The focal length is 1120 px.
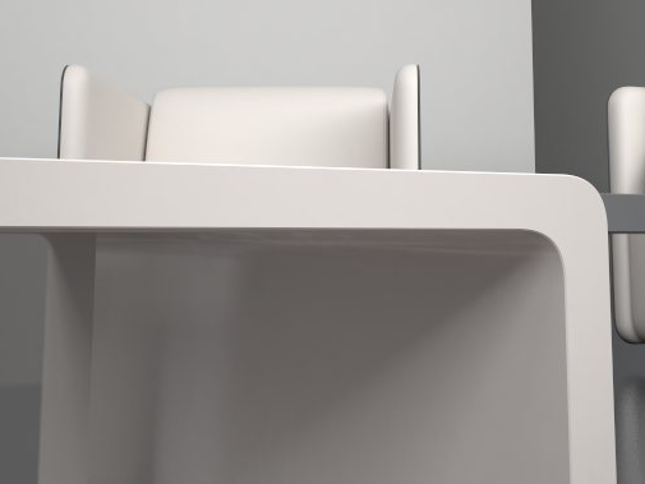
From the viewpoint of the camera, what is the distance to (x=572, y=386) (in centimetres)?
32

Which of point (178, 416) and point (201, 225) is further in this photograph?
point (178, 416)

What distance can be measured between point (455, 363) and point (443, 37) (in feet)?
14.9

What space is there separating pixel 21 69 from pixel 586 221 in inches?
159

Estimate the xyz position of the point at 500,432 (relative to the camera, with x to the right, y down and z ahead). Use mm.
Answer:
(53, 56, 351)

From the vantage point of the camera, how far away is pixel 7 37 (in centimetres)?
411

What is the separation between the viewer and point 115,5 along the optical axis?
426 cm

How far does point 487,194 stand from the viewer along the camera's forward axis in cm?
31

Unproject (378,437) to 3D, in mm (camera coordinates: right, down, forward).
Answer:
(20, 69, 423)

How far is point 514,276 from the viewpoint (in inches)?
13.4

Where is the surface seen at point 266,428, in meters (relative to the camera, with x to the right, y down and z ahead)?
(-0.02, 0.08, 0.52)

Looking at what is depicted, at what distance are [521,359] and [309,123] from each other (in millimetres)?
2624

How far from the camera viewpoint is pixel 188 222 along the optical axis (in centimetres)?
27

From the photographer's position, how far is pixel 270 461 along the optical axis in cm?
52

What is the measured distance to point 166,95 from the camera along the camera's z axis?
301 centimetres

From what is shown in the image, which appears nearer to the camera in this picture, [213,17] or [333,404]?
[333,404]

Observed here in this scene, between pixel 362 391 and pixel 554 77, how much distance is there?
7.08 metres

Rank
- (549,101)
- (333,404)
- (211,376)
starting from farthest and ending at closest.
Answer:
(549,101), (211,376), (333,404)

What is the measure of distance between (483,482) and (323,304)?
0.42ft

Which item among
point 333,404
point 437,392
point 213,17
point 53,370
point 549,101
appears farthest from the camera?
point 549,101

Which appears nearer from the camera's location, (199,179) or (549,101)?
(199,179)

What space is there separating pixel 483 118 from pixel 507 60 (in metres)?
0.29

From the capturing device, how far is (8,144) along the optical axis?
4.12m
